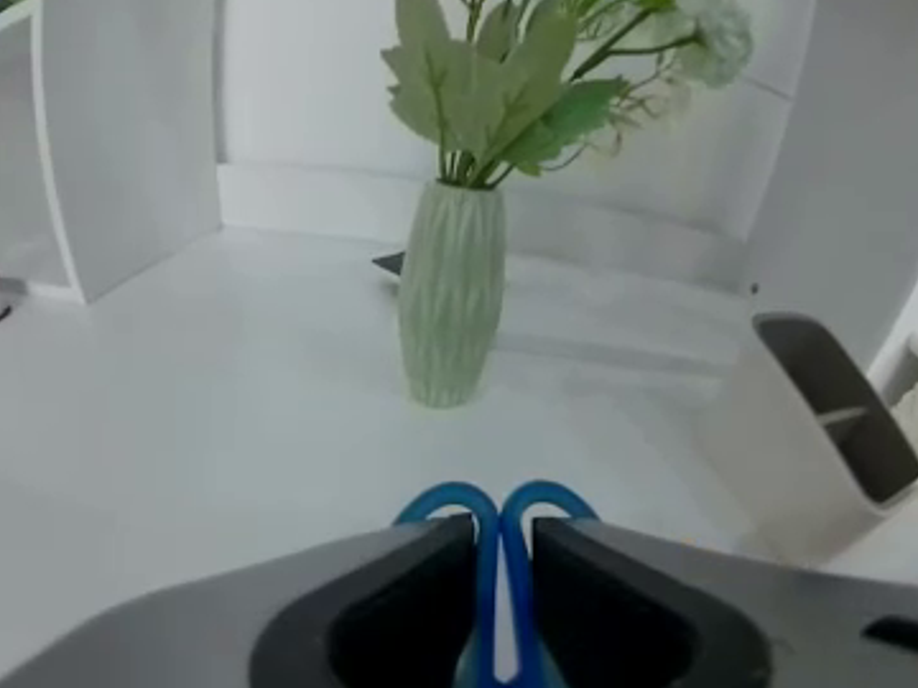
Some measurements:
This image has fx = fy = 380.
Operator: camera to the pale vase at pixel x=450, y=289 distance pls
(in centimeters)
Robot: 17.9 cm.
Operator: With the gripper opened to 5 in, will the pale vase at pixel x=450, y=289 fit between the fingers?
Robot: yes
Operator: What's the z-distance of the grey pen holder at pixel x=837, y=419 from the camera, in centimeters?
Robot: It's 17.6 cm away.
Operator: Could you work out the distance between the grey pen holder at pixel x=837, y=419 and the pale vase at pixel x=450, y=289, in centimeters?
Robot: 22.7 cm
